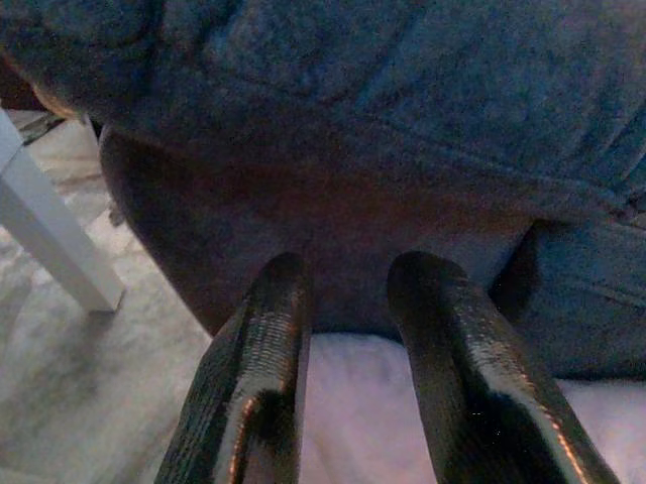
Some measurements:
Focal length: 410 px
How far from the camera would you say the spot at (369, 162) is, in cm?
Roughly 11.4 centimeters from the viewpoint.
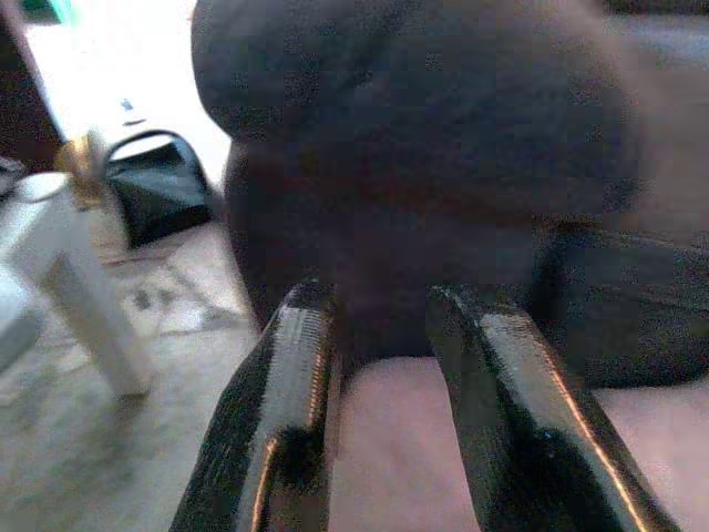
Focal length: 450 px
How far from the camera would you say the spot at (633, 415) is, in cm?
Roughly 32.6 centimeters from the viewpoint.
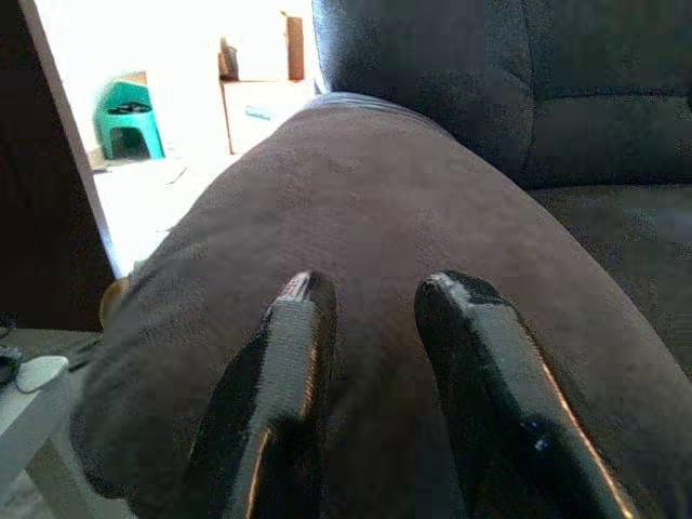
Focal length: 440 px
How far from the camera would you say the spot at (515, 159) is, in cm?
Roughly 58.7 centimeters from the viewpoint.
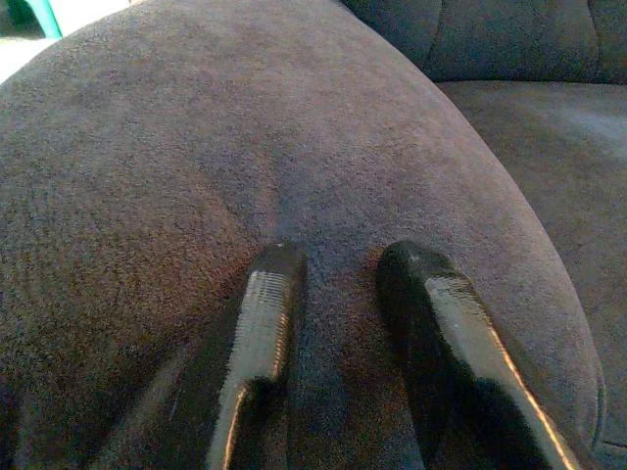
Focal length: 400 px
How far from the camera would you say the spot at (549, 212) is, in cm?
Roughly 29.0 centimeters from the viewpoint.
